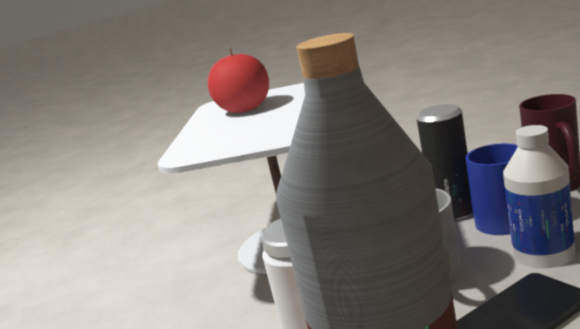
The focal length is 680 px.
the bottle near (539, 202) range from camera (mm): 652
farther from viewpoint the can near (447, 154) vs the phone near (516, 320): can
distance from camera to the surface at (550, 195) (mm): 648
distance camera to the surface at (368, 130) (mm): 345
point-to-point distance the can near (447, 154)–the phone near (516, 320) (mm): 242
